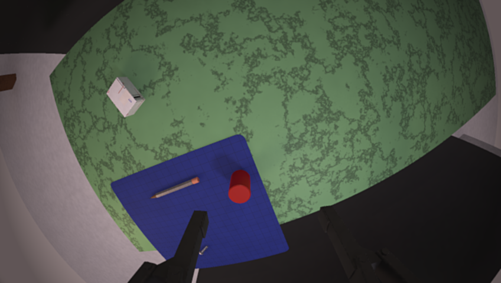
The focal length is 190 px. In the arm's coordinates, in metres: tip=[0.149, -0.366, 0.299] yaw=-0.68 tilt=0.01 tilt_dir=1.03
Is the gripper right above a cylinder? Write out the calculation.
Cylinder: pixel (240, 187)
Spot straight below the gripper: (254, 133)
Error right in the picture ≈ -0.025 m
Error up in the picture ≈ -0.074 m
Picture right, in the arm's axes = (cos(yaw), sin(yaw)) = (cos(-0.68), sin(-0.68)) = (0.778, -0.629)
Picture up, in the arm's axes = (-sin(yaw), cos(yaw)) = (0.629, 0.778)
Move = error right × picture right + error up × picture up = -0.025 × (0.778, -0.629) + (-0.074) × (0.629, 0.778) = (-0.066, -0.042) m
Target = tip + move = (0.149, -0.366) + (-0.066, -0.042) = (0.083, -0.408) m
Distance to move = √((-0.066)² + (-0.042)²) = 0.078 m
Lined up (within 0.02 m)? 0.078 ≥ 0.02, so no
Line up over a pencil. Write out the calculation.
Pencil: pixel (176, 187)
Spot straight below the gripper: (254, 133)
Error right in the picture ≈ -0.159 m
Error up in the picture ≈ -0.108 m
Picture right, in the arm's axes = (cos(yaw), sin(yaw)) = (cos(-0.68), sin(-0.68)) = (0.778, -0.629)
Picture up, in the arm's axes = (-sin(yaw), cos(yaw)) = (0.629, 0.778)
Move = error right × picture right + error up × picture up = -0.159 × (0.778, -0.629) + (-0.108) × (0.629, 0.778) = (-0.192, 0.016) m
Target = tip + move = (0.149, -0.366) + (-0.192, 0.016) = (-0.043, -0.350) m
Distance to move = √((-0.192)² + 0.016²) = 0.193 m
Lined up to begin with (within 0.02 m)? 0.193 ≥ 0.02, so no
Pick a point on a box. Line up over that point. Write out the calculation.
Box: pixel (125, 96)
Spot straight below the gripper: (254, 133)
Error right in the picture ≈ -0.229 m
Error up in the picture ≈ 0.083 m
Picture right, in the arm's axes = (cos(yaw), sin(yaw)) = (cos(-0.68), sin(-0.68)) = (0.778, -0.629)
Picture up, in the arm's axes = (-sin(yaw), cos(yaw)) = (0.629, 0.778)
Move = error right × picture right + error up × picture up = -0.229 × (0.778, -0.629) + 0.083 × (0.629, 0.778) = (-0.126, 0.209) m
Target = tip + move = (0.149, -0.366) + (-0.126, 0.209) = (0.023, -0.157) m
Distance to move = √((-0.126)² + 0.209²) = 0.244 m
Lined up to begin with (within 0.02 m)? 0.244 ≥ 0.02, so no
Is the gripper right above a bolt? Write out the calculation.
Bolt: pixel (203, 250)
Spot straight below the gripper: (254, 133)
Error right in the picture ≈ -0.132 m
Error up in the picture ≈ -0.303 m
Picture right, in the arm's axes = (cos(yaw), sin(yaw)) = (cos(-0.68), sin(-0.68)) = (0.778, -0.629)
Picture up, in the arm's axes = (-sin(yaw), cos(yaw)) = (0.629, 0.778)
Move = error right × picture right + error up × picture up = -0.132 × (0.778, -0.629) + (-0.303) × (0.629, 0.778) = (-0.293, -0.153) m
Target = tip + move = (0.149, -0.366) + (-0.293, -0.153) = (-0.144, -0.519) m
Distance to move = √((-0.293)² + (-0.153)²) = 0.331 m
Lined up (within 0.02 m)? 0.331 ≥ 0.02, so no
